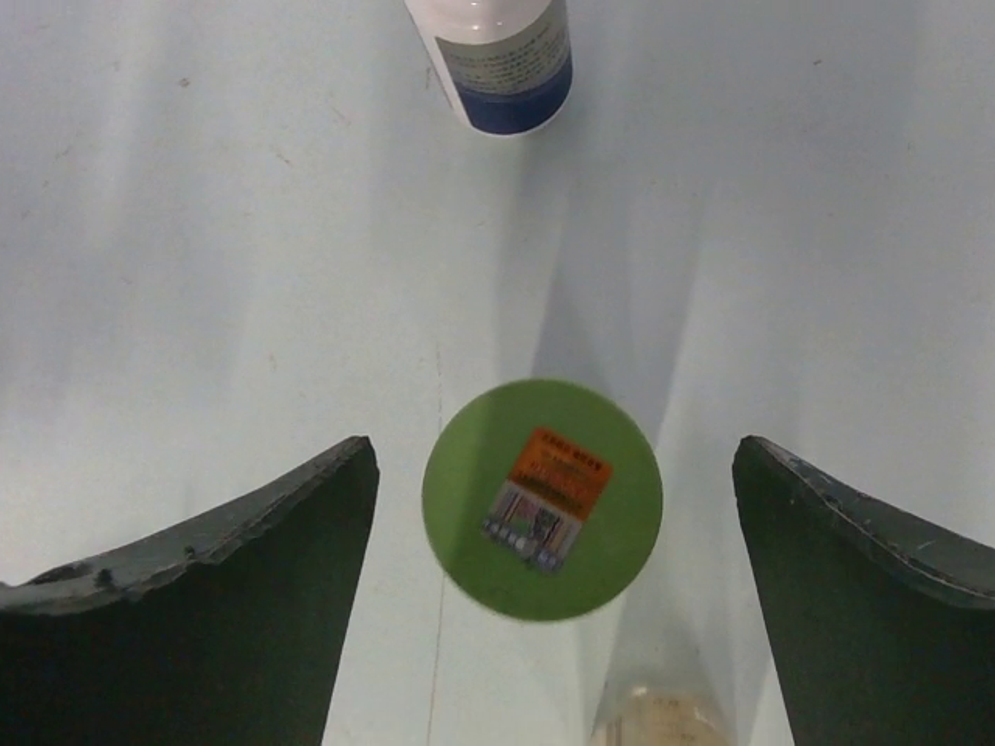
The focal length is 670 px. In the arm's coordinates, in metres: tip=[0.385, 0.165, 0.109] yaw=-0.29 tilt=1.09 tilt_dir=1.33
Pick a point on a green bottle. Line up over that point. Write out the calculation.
Green bottle: at (543, 498)
Going straight down, the gripper lands at: (555, 452)
Offset right in the image ≈ -0.001 m
Offset up in the image ≈ -0.011 m
Image right, in the arm's axes = (cos(yaw), sin(yaw)) = (cos(-0.29), sin(-0.29)) = (0.958, -0.286)
Image up, in the arm's axes = (-sin(yaw), cos(yaw)) = (0.286, 0.958)
Move = offset right * image right + offset up * image up = -0.001 * (0.958, -0.286) + (-0.011) * (0.286, 0.958) = (-0.004, -0.010) m
Target = tip + move = (0.385, 0.165) + (-0.004, -0.010) = (0.381, 0.155) m
Length of the move = sqrt((-0.004)^2 + (-0.010)^2) = 0.011 m
Lined up already (within 0.02 m)? 0.011 < 0.02, so yes
